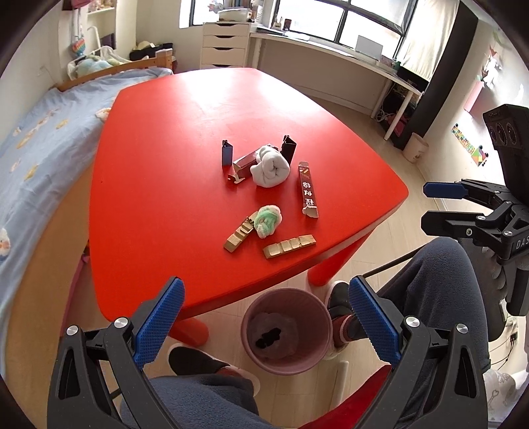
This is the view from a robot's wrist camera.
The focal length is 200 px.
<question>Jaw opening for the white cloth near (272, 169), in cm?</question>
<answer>4.0 cm</answer>
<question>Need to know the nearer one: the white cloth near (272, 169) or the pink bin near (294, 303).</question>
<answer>The white cloth</answer>
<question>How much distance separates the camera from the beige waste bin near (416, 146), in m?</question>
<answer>1.300 m</answer>
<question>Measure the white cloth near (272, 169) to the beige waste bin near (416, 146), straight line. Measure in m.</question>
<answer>1.756 m</answer>
